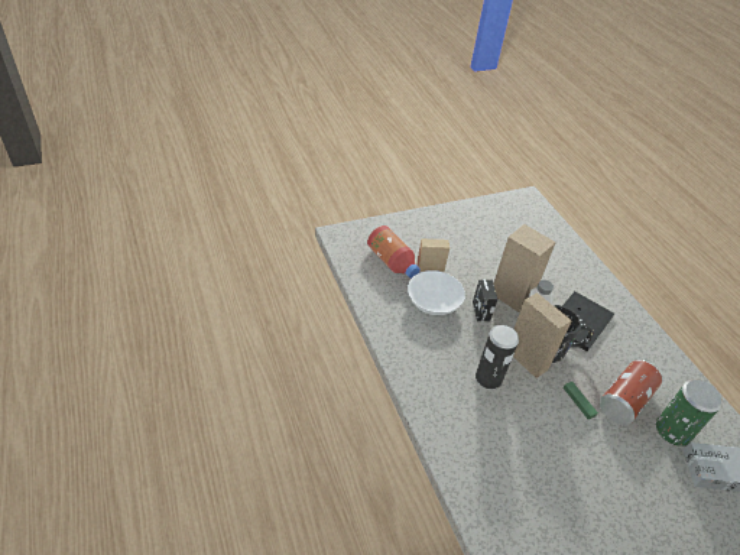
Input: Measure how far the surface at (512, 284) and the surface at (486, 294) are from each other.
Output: 7 cm
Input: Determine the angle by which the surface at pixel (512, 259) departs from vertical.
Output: 0°
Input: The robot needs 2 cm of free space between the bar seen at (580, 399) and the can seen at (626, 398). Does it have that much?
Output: nope
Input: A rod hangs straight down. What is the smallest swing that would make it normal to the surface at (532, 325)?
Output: 90°
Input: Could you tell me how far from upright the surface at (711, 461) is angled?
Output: 90°
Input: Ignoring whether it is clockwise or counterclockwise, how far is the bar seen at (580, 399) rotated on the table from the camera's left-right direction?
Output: 65°
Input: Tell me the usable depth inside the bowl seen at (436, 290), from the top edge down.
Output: 4 cm
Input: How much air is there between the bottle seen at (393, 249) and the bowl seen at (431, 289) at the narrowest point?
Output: 1 cm
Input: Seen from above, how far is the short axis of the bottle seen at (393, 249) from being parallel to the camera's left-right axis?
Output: 39°
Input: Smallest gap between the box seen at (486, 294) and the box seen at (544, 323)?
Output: 7 cm
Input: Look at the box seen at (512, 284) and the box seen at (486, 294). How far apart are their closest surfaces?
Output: 3 cm
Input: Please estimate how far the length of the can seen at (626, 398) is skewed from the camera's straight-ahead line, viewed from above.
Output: 40°
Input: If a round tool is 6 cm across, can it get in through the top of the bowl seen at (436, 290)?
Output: yep
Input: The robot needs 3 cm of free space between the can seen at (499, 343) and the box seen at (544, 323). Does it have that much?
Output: yep
